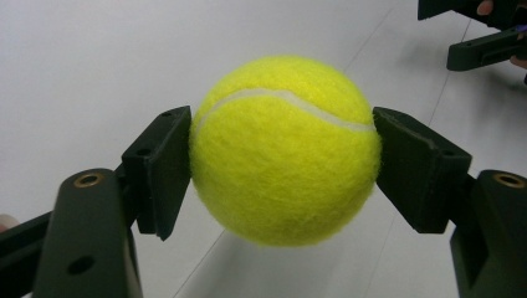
Tell me the width of the tennis ball near (x=286, y=139) in the real world. Give it in centimetres. Number only.
6.5
